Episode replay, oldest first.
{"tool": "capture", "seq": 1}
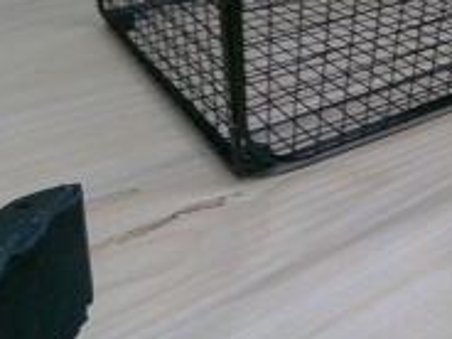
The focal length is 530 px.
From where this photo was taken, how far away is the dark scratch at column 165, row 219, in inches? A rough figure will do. 9
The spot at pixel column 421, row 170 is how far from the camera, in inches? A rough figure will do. 9
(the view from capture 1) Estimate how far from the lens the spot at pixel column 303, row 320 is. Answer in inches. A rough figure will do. 7
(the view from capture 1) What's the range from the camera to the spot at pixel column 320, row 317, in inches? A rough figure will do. 7
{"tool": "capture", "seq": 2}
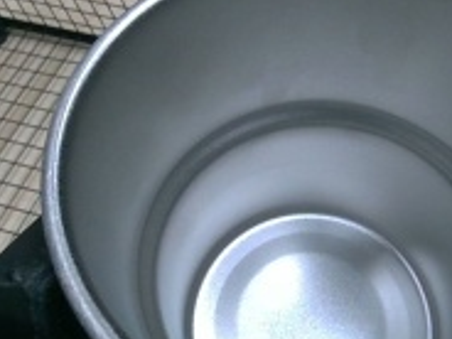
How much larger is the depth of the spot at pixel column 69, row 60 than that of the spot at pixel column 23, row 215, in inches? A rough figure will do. 2
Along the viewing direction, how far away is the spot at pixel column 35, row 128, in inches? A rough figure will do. 13
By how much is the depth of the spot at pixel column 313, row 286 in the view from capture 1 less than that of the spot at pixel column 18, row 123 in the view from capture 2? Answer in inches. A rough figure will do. 6
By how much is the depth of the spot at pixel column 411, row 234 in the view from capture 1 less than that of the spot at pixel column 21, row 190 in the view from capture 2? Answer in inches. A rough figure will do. 4
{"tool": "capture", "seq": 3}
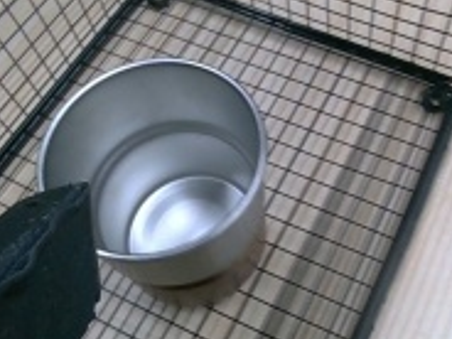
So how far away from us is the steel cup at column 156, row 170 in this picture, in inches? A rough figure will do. 10
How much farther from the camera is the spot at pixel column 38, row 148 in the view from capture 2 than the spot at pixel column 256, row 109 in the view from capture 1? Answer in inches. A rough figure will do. 2
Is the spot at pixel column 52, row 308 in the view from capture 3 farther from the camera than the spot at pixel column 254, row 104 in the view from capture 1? no
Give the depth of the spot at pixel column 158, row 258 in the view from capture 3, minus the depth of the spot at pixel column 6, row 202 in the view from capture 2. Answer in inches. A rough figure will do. -6
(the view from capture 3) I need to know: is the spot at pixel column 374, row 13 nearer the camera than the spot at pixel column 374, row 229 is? no
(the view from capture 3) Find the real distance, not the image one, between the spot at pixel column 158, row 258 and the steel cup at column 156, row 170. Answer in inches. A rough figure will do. 4
